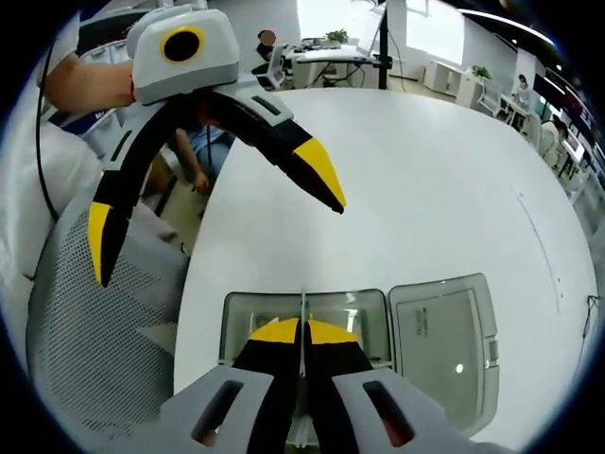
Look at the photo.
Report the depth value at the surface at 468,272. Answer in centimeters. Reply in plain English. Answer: The surface at 468,272 is at a depth of 16.4cm.
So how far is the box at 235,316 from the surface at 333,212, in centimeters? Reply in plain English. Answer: The 3D distance between the box at 235,316 and the surface at 333,212 comes to 15.1cm.
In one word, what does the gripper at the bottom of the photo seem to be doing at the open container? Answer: Grasping
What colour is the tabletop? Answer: White
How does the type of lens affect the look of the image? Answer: The wide fisheye view bends straight lines and leaves the corners dark.
